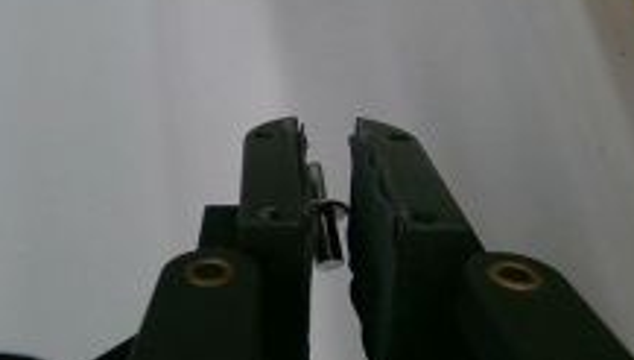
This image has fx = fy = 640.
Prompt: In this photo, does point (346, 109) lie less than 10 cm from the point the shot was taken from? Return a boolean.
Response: False

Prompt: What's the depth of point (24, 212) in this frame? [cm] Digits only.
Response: 21.9

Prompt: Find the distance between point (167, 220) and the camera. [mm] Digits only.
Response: 214

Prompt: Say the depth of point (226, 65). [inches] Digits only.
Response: 8.9

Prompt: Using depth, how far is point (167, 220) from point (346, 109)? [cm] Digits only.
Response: 7.2

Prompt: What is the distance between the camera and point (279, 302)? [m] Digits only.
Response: 0.079

